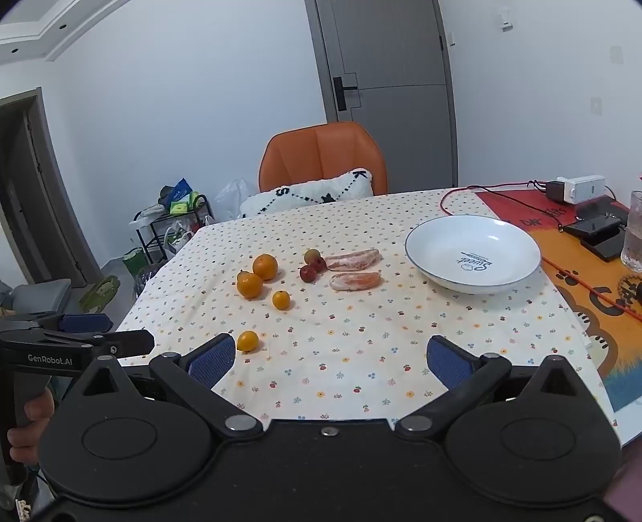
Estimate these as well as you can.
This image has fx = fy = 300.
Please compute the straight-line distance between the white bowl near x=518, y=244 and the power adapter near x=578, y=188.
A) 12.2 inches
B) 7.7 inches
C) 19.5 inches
A) 12.2 inches
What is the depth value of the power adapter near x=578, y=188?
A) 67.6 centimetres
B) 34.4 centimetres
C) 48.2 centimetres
C) 48.2 centimetres
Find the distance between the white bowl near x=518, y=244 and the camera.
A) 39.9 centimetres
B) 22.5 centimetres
A) 39.9 centimetres
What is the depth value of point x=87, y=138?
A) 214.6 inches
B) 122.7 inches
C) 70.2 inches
C) 70.2 inches
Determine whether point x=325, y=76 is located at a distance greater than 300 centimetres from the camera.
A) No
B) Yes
A) No
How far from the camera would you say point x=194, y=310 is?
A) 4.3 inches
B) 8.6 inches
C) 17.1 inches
C) 17.1 inches
